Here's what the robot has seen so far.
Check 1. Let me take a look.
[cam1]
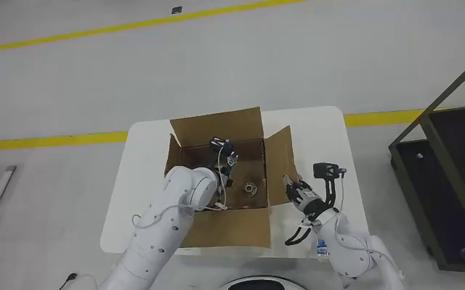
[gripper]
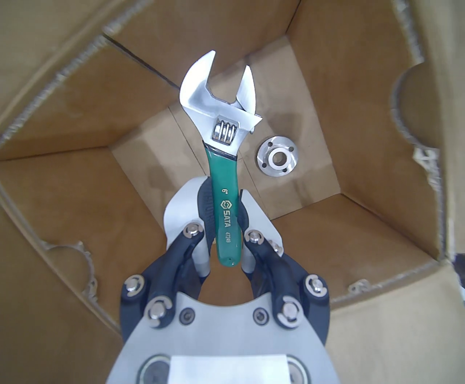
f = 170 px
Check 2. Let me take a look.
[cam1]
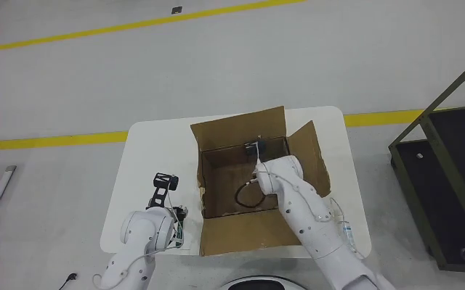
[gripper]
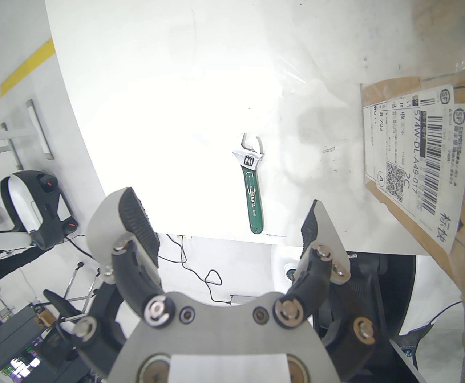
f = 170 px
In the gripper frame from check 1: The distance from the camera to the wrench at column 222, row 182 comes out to 12 cm.
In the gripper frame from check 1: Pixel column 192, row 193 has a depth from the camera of 10 cm.
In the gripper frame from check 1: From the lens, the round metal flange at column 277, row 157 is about 25 cm away.
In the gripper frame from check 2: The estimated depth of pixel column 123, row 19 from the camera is 23 cm.
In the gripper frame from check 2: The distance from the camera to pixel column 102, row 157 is 34 cm.
